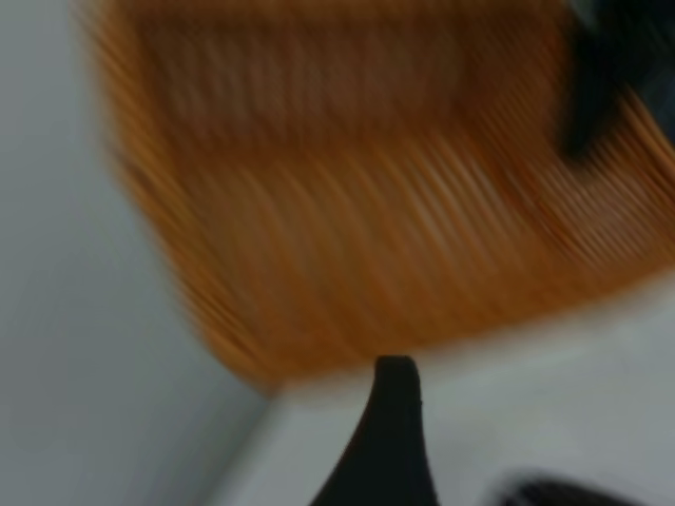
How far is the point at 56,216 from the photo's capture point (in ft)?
1.226

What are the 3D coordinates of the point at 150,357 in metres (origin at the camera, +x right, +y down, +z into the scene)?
(-0.113, 0.057, 0.378)

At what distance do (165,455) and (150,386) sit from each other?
1.57 inches

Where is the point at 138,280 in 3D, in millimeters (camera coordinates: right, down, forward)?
(-123, 12, 387)

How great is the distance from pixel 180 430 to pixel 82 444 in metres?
0.052

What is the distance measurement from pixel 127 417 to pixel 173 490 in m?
0.048

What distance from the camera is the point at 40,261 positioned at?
0.363m

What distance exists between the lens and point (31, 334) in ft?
1.156

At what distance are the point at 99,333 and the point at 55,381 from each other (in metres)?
0.034

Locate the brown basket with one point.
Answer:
[359, 201]

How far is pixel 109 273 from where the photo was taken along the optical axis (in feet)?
1.245

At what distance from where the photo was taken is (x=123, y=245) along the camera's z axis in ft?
1.273

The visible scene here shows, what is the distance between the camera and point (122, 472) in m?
0.356

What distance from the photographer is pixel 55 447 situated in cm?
34.5

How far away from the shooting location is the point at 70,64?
0.402 meters
